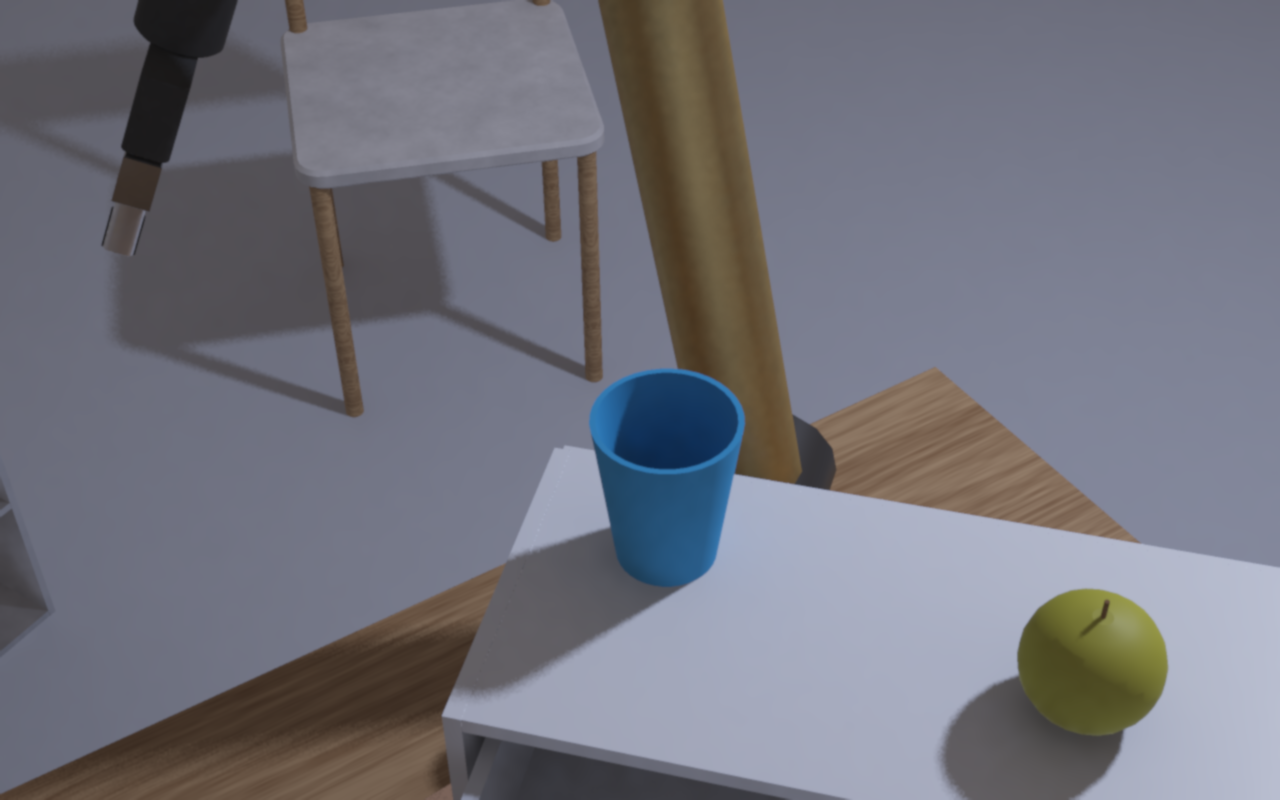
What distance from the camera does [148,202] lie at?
1285mm

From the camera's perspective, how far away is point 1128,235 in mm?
3042

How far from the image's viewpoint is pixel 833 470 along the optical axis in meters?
1.387

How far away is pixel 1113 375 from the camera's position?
2768 millimetres

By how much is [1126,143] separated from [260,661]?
1.878 meters

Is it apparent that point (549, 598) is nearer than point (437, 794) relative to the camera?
Yes

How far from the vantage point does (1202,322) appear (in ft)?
9.398

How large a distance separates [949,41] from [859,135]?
0.401m

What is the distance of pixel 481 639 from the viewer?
844mm

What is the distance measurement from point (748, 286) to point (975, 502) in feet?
1.510

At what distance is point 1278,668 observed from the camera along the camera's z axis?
2.714 feet

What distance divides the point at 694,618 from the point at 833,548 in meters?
0.085

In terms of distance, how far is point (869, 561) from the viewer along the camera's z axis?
2.889 ft

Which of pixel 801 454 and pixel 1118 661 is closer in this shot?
pixel 1118 661

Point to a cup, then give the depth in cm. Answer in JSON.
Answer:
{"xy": [666, 504], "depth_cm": 81.8}

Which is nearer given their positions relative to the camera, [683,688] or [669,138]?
[683,688]

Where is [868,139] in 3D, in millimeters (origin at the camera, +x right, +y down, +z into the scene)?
(429, -489, 3271)

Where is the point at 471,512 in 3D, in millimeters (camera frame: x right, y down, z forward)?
(-247, 165, 2554)
